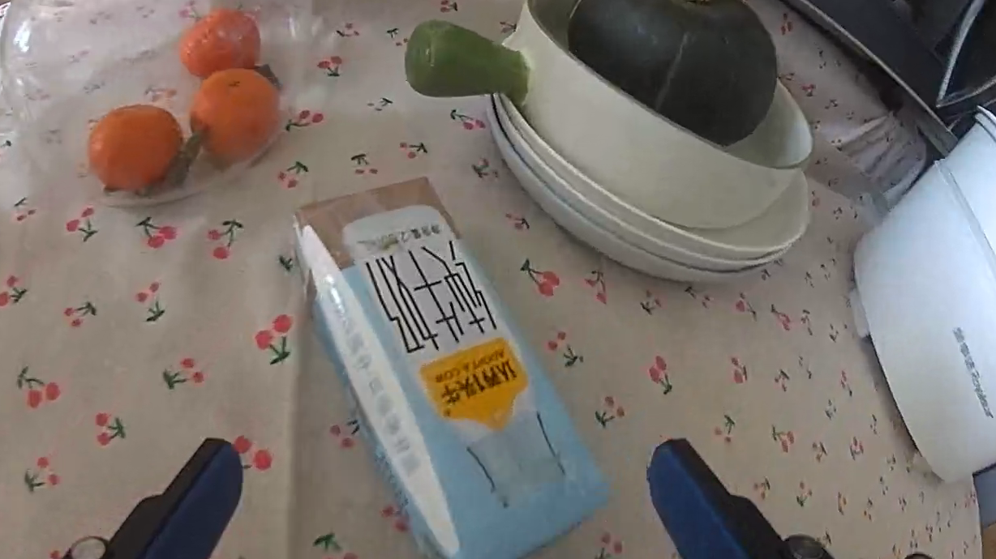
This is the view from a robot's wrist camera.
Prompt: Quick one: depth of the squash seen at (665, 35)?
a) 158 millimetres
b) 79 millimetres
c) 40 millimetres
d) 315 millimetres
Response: a) 158 millimetres

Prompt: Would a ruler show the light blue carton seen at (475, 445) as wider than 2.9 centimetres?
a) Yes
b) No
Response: a) Yes

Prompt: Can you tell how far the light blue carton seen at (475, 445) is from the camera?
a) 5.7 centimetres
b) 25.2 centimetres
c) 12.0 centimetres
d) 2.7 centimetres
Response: c) 12.0 centimetres

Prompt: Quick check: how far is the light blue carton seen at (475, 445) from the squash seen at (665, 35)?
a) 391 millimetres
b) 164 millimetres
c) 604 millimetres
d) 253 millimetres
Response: b) 164 millimetres

